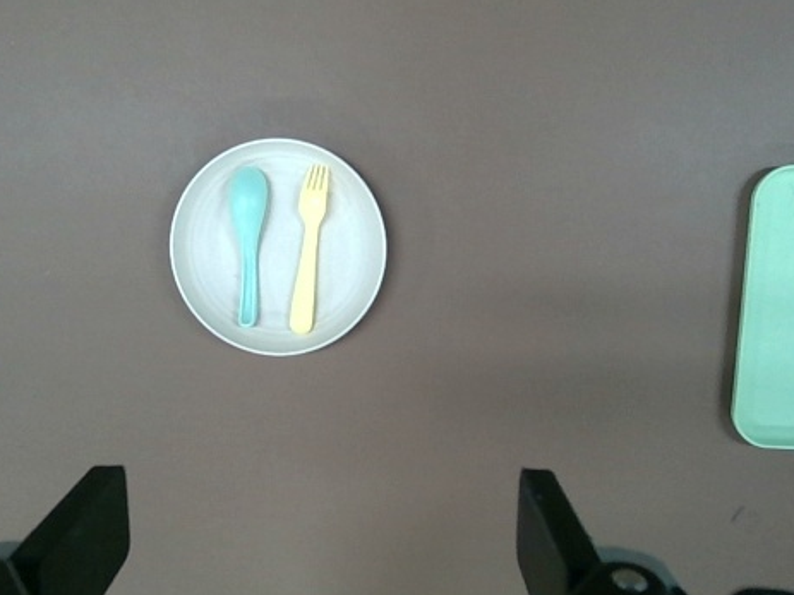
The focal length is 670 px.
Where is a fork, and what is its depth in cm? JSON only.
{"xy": [309, 273], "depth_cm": 61.7}
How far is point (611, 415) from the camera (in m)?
0.63
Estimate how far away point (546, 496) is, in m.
0.13
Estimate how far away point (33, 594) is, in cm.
11.2
